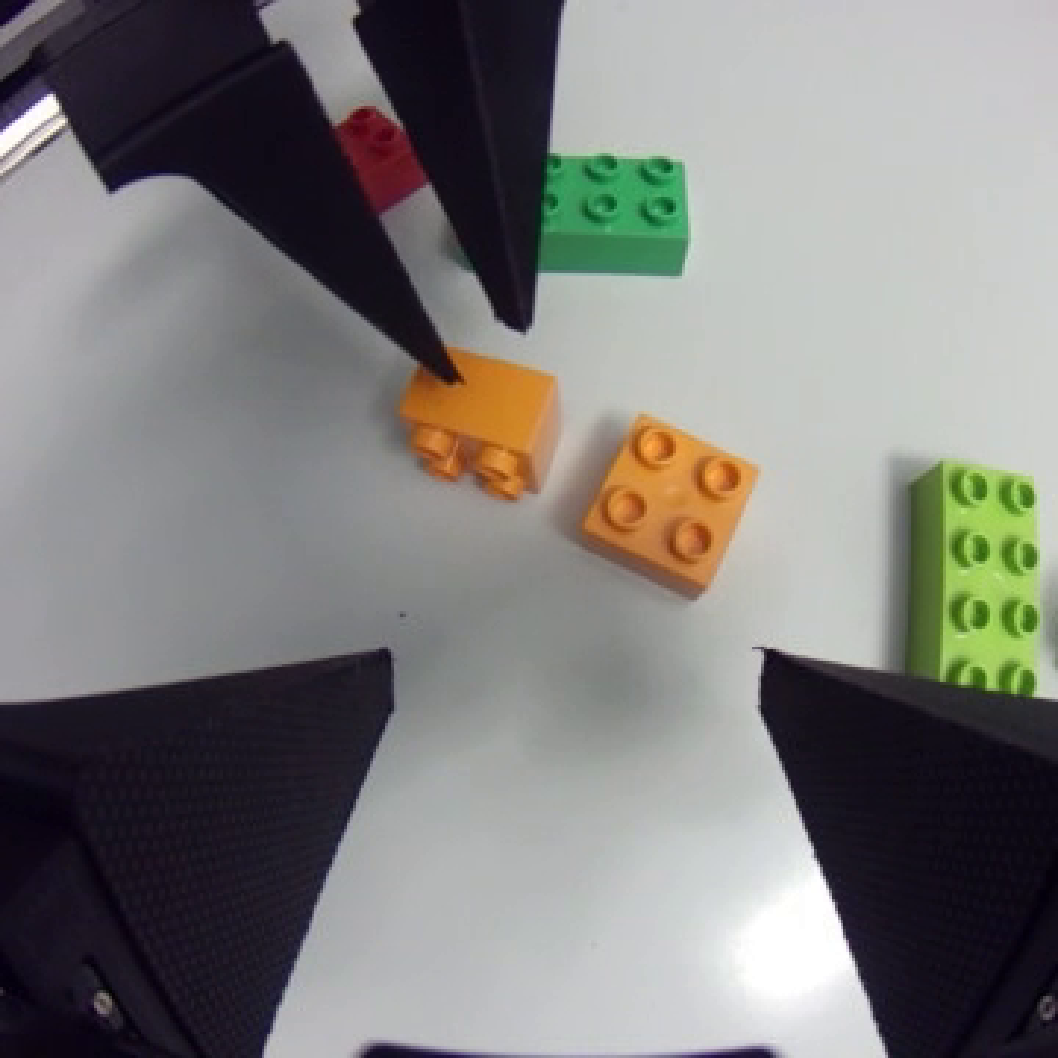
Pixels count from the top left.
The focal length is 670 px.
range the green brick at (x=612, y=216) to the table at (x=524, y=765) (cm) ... 14.3
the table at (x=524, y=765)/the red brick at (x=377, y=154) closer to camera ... table
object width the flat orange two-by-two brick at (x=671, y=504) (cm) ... 3.2
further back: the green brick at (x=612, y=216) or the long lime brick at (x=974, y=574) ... green brick
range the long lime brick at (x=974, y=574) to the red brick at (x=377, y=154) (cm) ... 20.7
